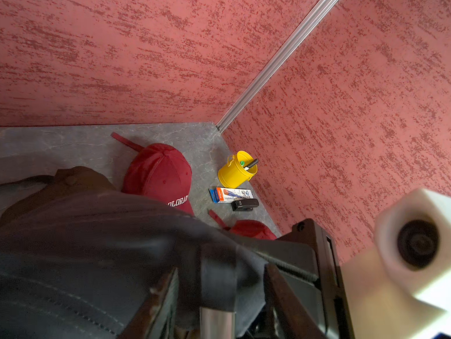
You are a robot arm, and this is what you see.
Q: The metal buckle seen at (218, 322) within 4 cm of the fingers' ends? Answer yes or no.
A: yes
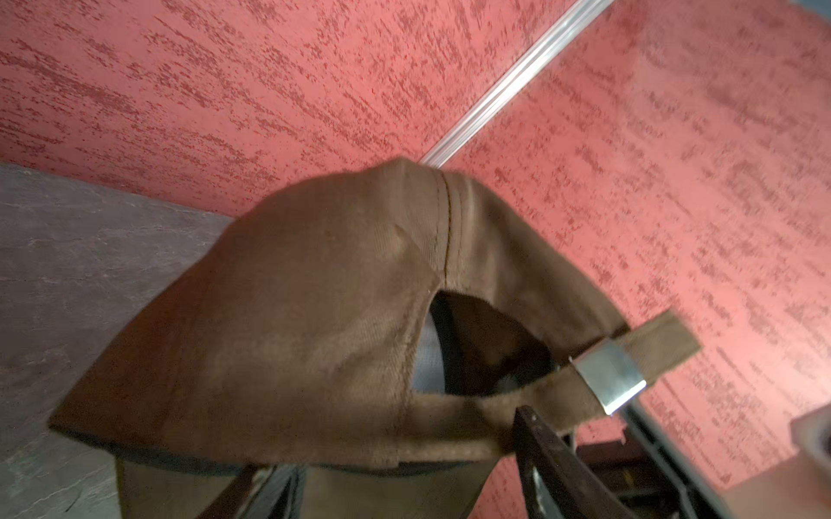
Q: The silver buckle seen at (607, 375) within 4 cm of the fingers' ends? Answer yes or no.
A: no
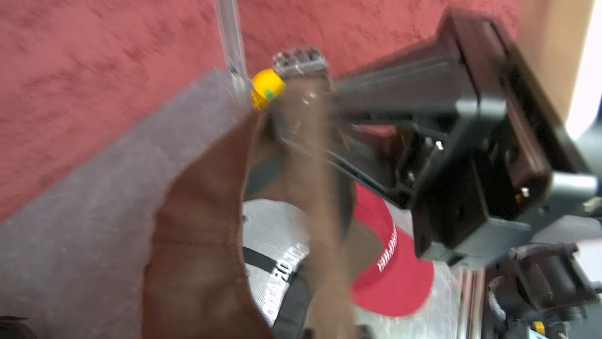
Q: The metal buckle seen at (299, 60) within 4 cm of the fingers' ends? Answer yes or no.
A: no
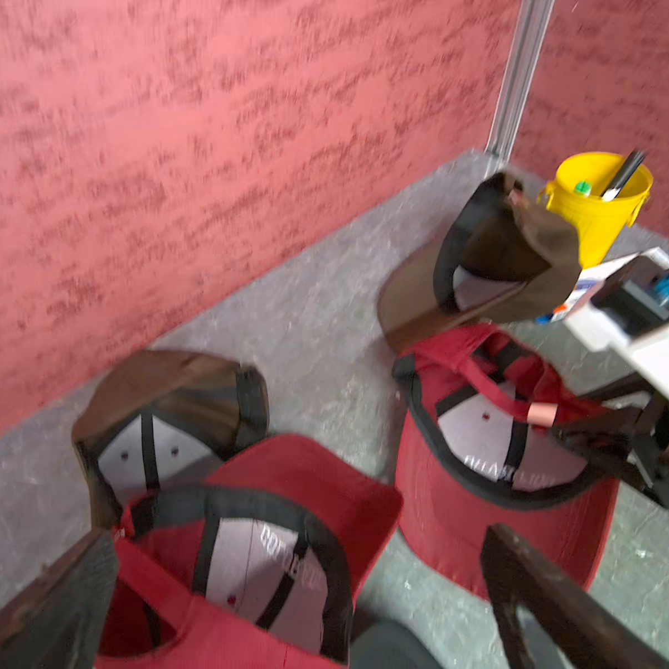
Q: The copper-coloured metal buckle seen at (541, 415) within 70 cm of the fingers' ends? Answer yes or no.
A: yes
